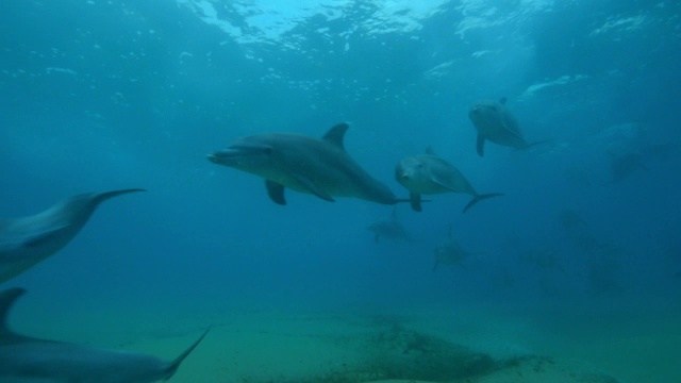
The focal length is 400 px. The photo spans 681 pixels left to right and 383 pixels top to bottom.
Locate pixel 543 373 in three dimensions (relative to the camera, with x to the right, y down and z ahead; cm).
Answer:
(263, 237, 520)

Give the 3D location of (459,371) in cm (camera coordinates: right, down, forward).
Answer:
(179, 272, 604)

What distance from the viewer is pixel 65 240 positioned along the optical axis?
109 inches

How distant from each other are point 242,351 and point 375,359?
2575 mm

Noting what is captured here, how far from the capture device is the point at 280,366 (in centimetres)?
629

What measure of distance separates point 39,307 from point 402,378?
2787 centimetres

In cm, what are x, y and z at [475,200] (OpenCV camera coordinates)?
(219, 15, 652)

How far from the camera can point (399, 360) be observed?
642 centimetres

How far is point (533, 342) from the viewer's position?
32.7 feet

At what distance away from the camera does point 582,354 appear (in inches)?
344

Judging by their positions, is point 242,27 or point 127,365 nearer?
point 127,365

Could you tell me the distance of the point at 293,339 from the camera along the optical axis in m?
8.49

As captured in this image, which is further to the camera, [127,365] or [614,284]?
[614,284]

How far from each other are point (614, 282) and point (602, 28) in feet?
42.8

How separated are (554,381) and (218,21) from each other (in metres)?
19.3

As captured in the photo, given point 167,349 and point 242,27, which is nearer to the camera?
point 167,349

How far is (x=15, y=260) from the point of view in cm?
256

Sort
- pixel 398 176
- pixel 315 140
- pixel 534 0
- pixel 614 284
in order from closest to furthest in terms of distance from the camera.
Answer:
pixel 315 140
pixel 398 176
pixel 534 0
pixel 614 284

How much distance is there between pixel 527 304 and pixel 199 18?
2065cm

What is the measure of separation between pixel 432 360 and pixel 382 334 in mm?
2470

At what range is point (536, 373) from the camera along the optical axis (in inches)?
205

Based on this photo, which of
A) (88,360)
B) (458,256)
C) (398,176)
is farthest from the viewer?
(458,256)

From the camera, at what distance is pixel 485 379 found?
5.24m
